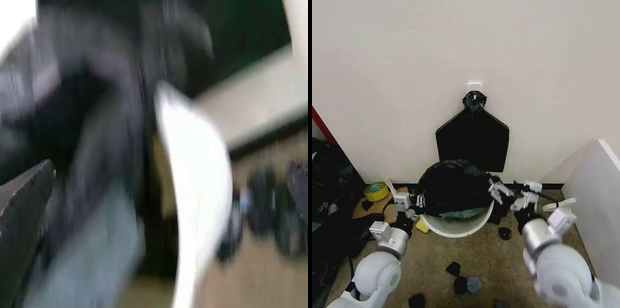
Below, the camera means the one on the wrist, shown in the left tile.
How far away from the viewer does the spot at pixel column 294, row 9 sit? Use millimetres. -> 388 mm.
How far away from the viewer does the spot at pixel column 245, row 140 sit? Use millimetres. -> 545 mm.
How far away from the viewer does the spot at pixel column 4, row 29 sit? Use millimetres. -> 407 mm.
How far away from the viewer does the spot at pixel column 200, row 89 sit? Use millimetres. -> 443 mm.
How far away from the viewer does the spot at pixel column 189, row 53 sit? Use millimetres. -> 406 mm.
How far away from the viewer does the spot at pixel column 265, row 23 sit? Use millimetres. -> 381 mm.
